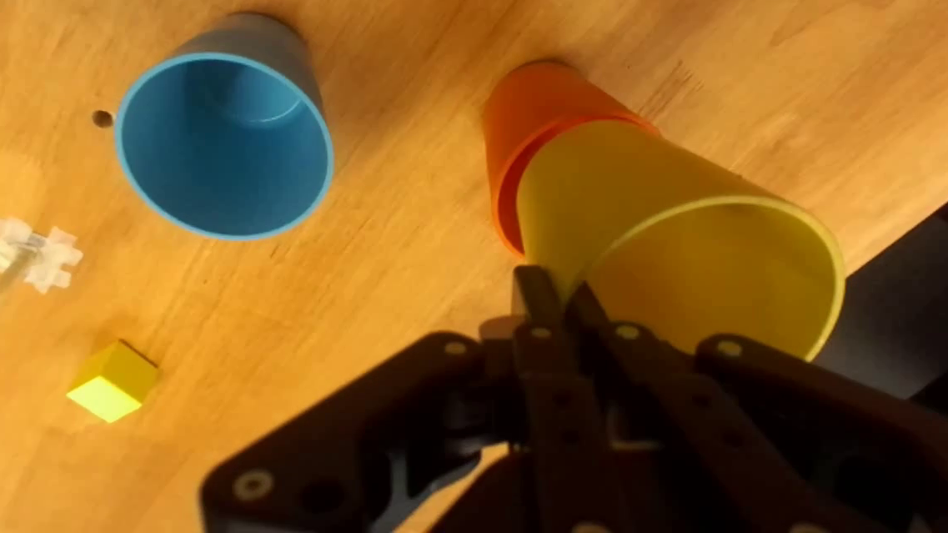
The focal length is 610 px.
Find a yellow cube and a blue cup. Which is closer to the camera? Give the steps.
Yellow cube: at (118, 373), depth ≈ 37.5 cm
Blue cup: at (222, 129), depth ≈ 29.4 cm
Depths: 29.4 < 37.5
Answer: blue cup
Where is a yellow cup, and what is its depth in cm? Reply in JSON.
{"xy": [704, 258], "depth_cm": 20.3}
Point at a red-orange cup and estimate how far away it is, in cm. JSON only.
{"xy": [544, 100], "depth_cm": 25.1}
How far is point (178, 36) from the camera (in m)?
0.28
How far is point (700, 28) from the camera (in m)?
0.30
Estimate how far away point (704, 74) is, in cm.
32.0
